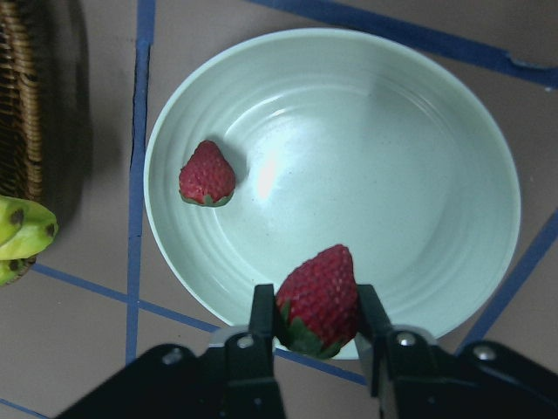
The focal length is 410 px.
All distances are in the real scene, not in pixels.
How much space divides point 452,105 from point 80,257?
0.890ft

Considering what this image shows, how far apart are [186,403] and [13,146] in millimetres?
222

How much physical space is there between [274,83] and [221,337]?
0.415ft

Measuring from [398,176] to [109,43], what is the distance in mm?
168

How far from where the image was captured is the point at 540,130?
0.192 metres

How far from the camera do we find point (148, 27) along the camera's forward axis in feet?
0.680

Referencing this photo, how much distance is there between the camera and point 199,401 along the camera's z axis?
102 mm

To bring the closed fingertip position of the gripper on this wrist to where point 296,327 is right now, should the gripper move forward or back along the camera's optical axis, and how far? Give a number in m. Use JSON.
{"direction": "back", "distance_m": 0.030}

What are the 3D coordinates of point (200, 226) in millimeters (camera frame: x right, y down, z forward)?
(-53, 11, 250)

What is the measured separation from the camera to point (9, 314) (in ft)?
1.196

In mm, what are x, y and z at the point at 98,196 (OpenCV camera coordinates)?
(-124, -8, 270)

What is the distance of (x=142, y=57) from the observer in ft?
0.708

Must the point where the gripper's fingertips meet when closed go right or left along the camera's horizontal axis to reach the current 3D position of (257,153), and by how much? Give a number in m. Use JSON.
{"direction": "left", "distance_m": 0.027}

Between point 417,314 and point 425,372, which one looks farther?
point 417,314

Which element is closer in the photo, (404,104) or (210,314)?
(404,104)

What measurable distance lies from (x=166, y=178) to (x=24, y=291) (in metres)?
0.208

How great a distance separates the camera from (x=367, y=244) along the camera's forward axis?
0.775 ft

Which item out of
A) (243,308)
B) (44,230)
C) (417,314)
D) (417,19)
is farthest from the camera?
(243,308)

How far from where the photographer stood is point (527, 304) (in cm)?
24.2

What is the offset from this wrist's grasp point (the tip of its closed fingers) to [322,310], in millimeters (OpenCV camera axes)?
(0, -7, -31)

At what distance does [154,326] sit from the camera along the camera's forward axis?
0.327m

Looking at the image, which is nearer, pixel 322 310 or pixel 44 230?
pixel 322 310

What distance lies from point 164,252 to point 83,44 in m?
0.123

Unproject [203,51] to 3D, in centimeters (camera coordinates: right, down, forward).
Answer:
(-4.2, -8.0, 20.7)

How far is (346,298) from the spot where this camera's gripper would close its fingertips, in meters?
0.030

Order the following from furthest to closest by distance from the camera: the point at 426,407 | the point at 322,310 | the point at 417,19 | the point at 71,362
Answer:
the point at 71,362 → the point at 417,19 → the point at 322,310 → the point at 426,407

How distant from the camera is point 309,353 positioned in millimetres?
132
